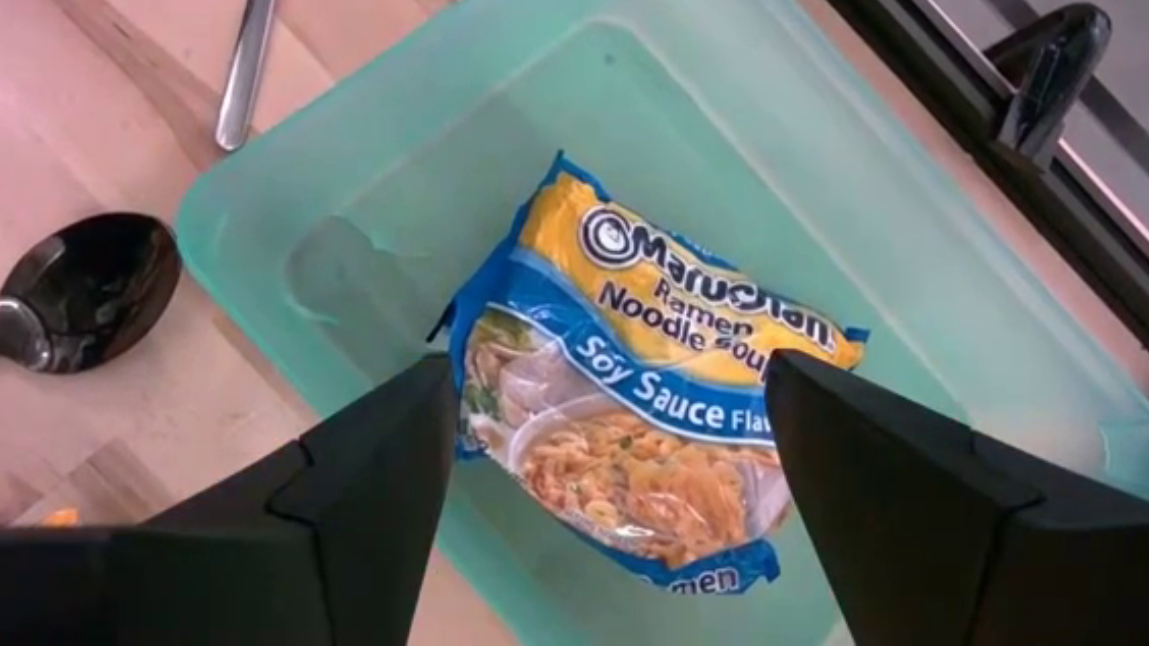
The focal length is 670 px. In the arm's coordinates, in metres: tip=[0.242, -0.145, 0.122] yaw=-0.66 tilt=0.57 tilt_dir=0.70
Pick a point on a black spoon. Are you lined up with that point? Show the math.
Black spoon: pixel (45, 310)
Going straight down, the gripper lands at: (559, 399)
Gap right in the picture ≈ -0.154 m
Gap up in the picture ≈ 0.026 m
Picture right, in the arm's axes = (cos(yaw), sin(yaw)) = (cos(-0.66), sin(-0.66)) = (0.790, -0.613)
Picture up, in the arm's axes = (-sin(yaw), cos(yaw)) = (0.613, 0.790)
Move = gap right × picture right + gap up × picture up = -0.154 × (0.790, -0.613) + 0.026 × (0.613, 0.790) = (-0.106, 0.115) m
New position = tip + move = (0.242, -0.145) + (-0.106, 0.115) = (0.136, -0.030) m
Distance to move = √((-0.106)² + 0.115²) = 0.156 m
Lined up (within 0.02 m)? 0.156 ≥ 0.02, so no
